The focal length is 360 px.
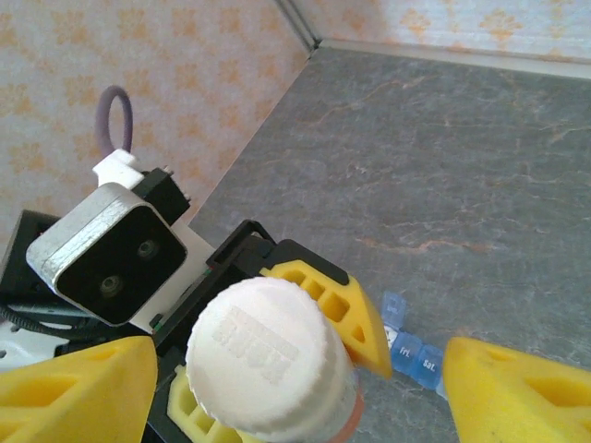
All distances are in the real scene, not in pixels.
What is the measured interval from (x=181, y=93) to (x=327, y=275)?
662 millimetres

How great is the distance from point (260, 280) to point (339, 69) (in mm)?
679

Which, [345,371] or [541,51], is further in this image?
[541,51]

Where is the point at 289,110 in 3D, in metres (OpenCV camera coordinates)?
(-0.020, -0.221, 0.736)

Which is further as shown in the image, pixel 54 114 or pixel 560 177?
pixel 54 114

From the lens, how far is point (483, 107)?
0.498 meters

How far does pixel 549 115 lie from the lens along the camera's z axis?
0.444 meters

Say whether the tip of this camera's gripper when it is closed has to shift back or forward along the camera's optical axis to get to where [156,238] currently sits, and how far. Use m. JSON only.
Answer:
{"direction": "forward", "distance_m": 0.046}

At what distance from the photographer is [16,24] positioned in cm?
52.2

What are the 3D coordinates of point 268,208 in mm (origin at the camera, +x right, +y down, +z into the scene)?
(-55, -18, 642)

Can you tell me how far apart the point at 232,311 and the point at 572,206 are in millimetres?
426

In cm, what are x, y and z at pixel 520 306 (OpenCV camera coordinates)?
(23.1, 9.2, 37.3)

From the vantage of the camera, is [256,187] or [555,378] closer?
[555,378]

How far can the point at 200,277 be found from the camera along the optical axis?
0.608 feet

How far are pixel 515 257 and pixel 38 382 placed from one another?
1.431ft

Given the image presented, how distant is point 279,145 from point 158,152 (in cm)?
24.7

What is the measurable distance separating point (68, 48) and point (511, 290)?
2.340ft

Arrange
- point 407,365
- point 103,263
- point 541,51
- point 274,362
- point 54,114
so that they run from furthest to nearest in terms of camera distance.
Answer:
point 54,114 → point 541,51 → point 407,365 → point 103,263 → point 274,362

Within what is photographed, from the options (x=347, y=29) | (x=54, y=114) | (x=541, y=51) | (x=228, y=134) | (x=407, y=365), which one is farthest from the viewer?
(x=228, y=134)

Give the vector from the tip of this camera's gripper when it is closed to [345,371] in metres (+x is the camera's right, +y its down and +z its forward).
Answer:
(0.014, 0.013, 0.019)

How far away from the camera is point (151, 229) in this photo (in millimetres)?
136

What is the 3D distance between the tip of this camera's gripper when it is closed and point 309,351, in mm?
3

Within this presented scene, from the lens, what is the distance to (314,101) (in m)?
0.703

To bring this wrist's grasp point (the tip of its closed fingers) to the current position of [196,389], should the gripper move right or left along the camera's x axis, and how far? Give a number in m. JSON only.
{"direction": "left", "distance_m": 0.028}

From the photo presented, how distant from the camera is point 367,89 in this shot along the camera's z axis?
2.093ft

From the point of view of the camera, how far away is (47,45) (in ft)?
1.814

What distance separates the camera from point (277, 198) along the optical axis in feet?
2.104
